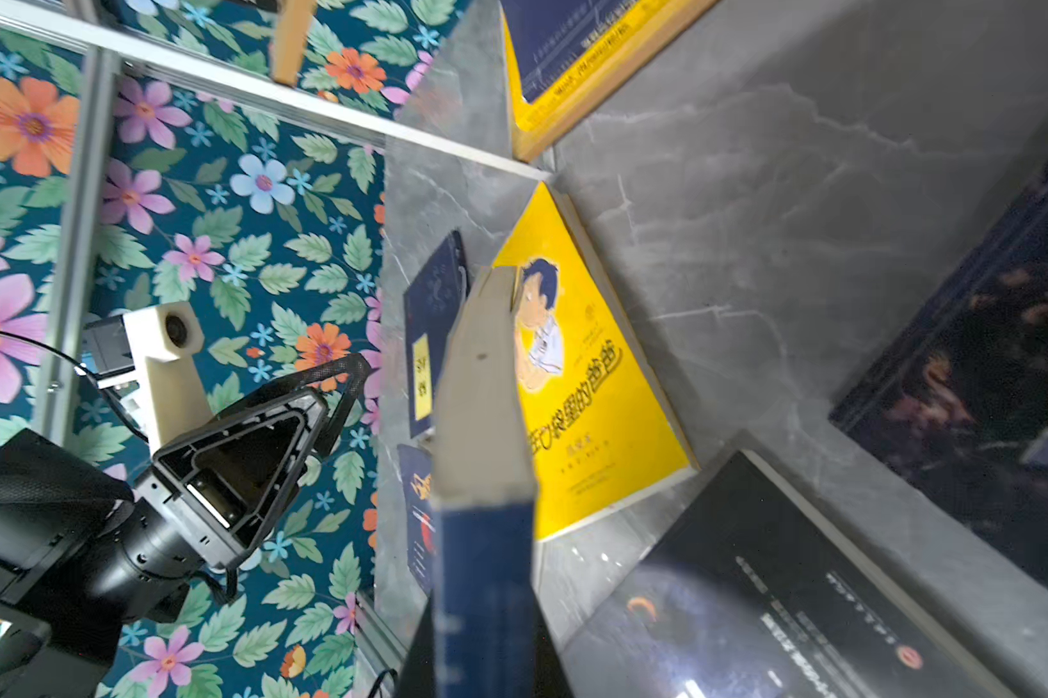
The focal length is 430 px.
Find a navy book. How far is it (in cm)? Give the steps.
Pixel: (435, 293)
Edges: (409, 393), (452, 231)
Apparent size = sqrt((452 - 409)**2 + (393 - 231)**2) = 168 px
Actual size ~ 18.2 cm
Depth = focal length * actual size / apparent size = 430 * 18.2 / 168 = 46.6 cm
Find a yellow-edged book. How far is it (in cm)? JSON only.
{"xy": [589, 39], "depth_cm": 24.5}
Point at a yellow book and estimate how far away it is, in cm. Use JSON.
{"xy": [606, 439], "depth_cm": 27.0}
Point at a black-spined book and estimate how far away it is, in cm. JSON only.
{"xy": [755, 634], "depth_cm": 19.0}
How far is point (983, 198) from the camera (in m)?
0.153
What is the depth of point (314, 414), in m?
0.226
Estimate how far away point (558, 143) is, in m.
0.351
